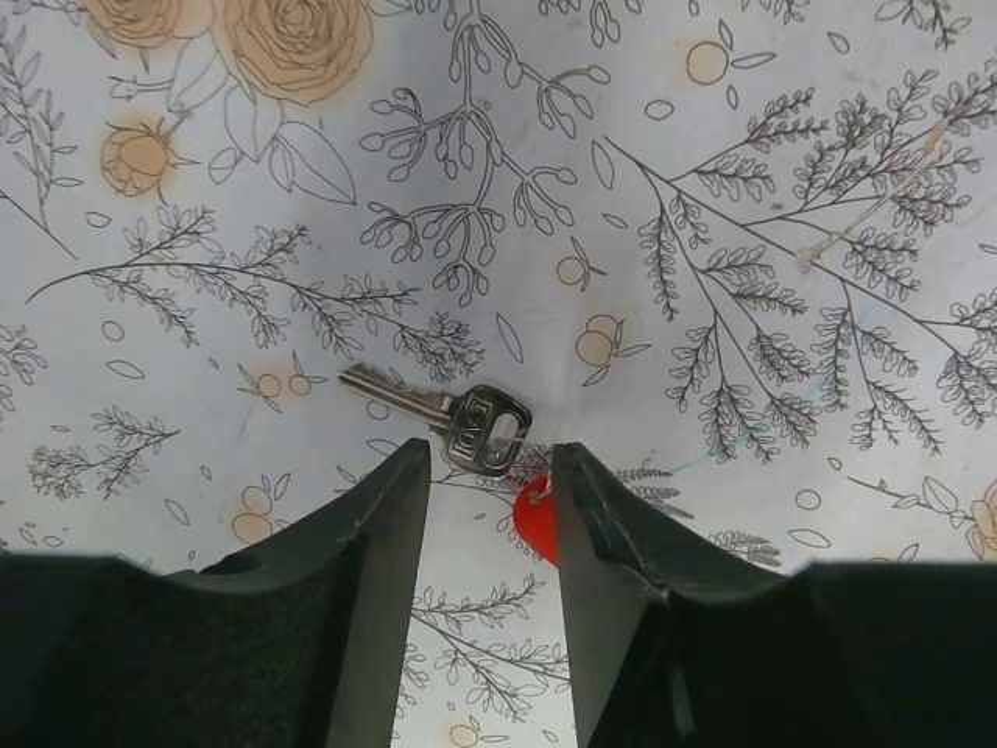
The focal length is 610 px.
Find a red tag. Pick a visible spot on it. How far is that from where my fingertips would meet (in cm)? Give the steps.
Where the fingertips would meet: at (486, 458), depth ≈ 14.9 cm
Red tag: at (535, 507), depth ≈ 16.2 cm
Forward = object depth - fingertip depth = 16.2 - 14.9 = 1.3 cm
Right of the fingertips ≈ 1.3 cm
Down from the fingertips ≈ 1.5 cm
Distance = √(forward² + right² + down²) = √(1.3² + 1.3² + 1.5²) = 2.4 cm
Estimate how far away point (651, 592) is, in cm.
6.7
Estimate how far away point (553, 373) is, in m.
0.157
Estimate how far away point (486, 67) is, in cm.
14.0
